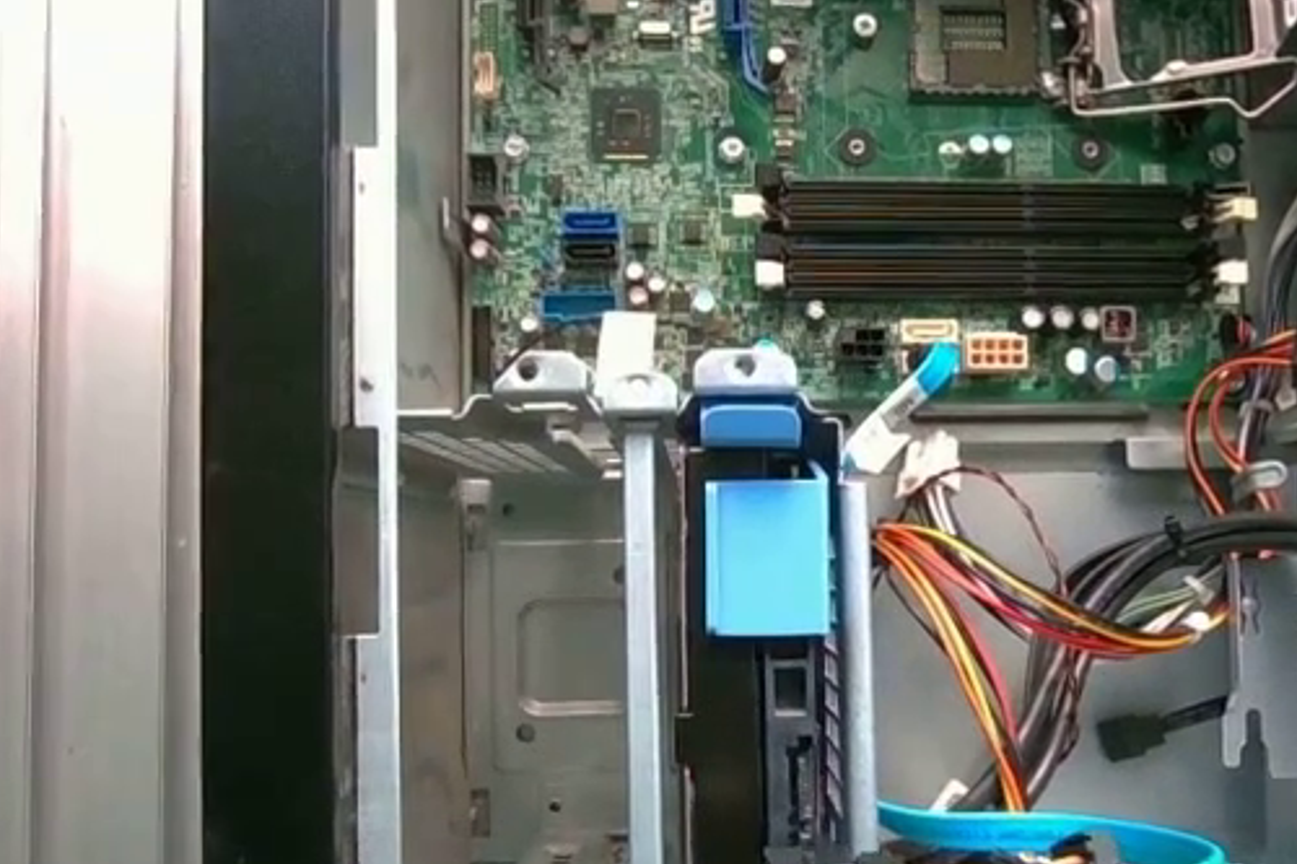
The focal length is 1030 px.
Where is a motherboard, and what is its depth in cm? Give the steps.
Pixel: (769, 112)
Endpoints: (470, 136), (1238, 136)
Apparent span = 1238 - 470 = 768 px
True span: about 24.5 cm
Distance from the camera = focal length * true span / apparent span = 1030 * 24.5 / 768 = 32.9 cm
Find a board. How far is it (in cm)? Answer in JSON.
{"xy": [603, 118], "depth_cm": 31.7}
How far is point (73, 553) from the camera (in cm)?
31.8
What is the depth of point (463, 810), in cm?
30.1
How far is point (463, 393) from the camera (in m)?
0.312
